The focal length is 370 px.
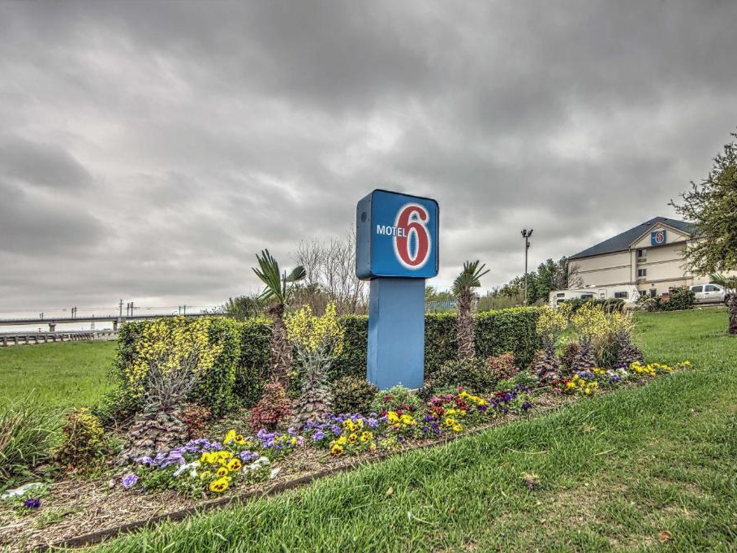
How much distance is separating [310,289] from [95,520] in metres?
9.33

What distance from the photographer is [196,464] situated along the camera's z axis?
2.92 metres

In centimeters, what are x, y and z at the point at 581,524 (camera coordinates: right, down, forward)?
(136, 158, 231)

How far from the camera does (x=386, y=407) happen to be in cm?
435

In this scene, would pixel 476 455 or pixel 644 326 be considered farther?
pixel 644 326

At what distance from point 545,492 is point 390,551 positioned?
4.34 feet

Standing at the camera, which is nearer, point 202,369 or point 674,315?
point 202,369

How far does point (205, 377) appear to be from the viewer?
4.72 metres

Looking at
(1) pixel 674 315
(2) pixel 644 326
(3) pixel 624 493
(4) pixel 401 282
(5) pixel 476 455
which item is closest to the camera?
(3) pixel 624 493

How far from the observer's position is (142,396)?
435 cm

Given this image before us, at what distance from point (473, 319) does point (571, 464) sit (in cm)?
419

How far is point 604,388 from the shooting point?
554cm

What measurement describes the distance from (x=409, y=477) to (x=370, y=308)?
11.0 feet

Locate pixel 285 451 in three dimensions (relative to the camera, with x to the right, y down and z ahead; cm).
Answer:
(-76, 160, 338)

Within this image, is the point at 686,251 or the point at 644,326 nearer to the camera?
the point at 644,326

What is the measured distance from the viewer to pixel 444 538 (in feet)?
7.20

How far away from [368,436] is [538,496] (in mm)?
1510

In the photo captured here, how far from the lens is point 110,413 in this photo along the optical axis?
4.49m

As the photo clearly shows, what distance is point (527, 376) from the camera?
586 centimetres

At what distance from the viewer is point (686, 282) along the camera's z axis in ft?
112

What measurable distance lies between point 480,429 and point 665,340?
10349mm

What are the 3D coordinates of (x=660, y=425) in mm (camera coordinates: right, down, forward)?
(3108, 1584, 3835)

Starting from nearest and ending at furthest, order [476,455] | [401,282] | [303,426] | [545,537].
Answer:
[545,537]
[476,455]
[303,426]
[401,282]
